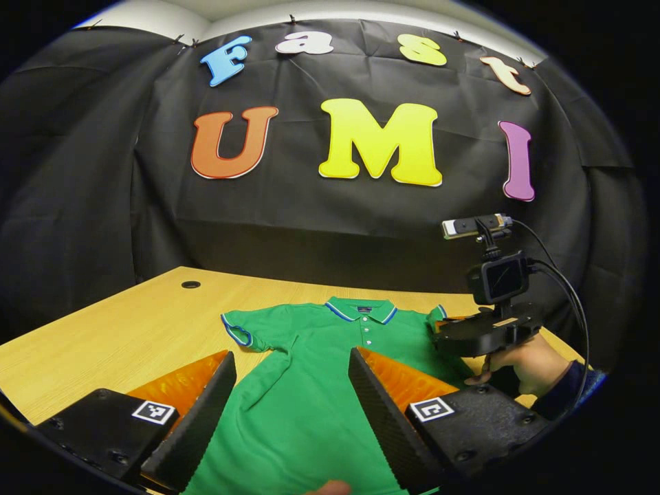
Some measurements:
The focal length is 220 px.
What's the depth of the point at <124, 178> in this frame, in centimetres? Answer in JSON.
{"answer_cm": 46.2}
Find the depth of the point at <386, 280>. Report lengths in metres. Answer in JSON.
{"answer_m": 0.604}
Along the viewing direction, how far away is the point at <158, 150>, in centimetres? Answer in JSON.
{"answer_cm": 48.9}
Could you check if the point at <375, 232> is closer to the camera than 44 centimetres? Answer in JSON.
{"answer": false}
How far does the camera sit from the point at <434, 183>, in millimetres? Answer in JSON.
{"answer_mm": 548}
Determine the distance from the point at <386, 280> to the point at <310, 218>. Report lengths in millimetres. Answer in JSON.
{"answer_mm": 287}
